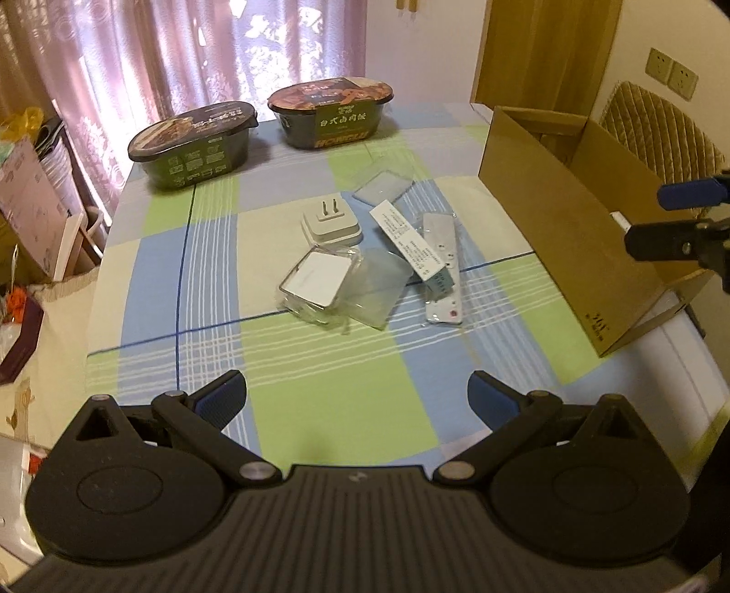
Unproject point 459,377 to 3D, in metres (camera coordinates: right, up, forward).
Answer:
(0.095, -0.081, 0.303)

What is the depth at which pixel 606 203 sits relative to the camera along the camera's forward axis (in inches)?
17.67

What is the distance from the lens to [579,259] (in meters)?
0.32

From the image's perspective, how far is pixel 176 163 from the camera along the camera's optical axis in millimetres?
419

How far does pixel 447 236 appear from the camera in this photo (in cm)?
38.8

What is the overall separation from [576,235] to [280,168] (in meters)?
0.42

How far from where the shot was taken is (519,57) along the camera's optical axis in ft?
2.00

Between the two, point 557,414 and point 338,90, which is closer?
point 557,414

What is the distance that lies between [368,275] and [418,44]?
86.0cm

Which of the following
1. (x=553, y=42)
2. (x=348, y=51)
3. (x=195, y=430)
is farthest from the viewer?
(x=348, y=51)

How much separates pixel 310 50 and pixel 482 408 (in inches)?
59.63

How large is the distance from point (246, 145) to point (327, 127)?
0.13 metres

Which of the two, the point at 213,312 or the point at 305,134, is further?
the point at 305,134

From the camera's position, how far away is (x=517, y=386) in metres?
0.29

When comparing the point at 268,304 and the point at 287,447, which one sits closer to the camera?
the point at 287,447

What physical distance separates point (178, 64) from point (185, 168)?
1.02 metres

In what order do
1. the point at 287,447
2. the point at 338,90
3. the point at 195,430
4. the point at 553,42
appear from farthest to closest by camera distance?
the point at 553,42
the point at 338,90
the point at 287,447
the point at 195,430

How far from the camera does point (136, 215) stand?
42.9 cm

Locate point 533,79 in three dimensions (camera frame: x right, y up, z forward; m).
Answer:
(0.453, 0.547, 0.669)

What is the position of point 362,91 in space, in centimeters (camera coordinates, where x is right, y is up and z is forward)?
(0.6, 32.6, 49.0)

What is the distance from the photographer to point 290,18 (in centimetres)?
103.0

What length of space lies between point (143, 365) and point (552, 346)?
0.43 meters

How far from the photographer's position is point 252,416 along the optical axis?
0.28 metres
